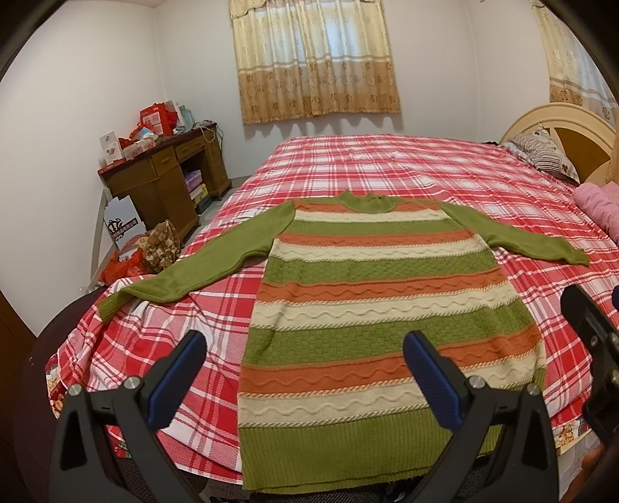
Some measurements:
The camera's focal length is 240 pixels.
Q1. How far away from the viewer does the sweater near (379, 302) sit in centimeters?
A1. 30.3 centimeters

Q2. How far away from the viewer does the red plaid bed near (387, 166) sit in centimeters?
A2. 73.7 centimeters

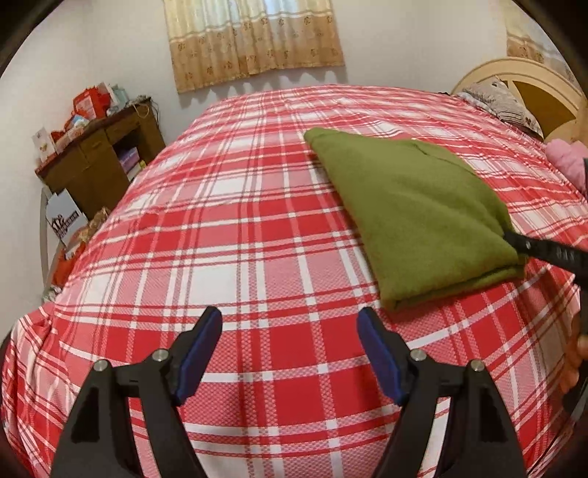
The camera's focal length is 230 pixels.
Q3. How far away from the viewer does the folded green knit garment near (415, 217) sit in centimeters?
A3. 17.0 centimeters

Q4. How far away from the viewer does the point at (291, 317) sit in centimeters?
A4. 17.0 centimeters

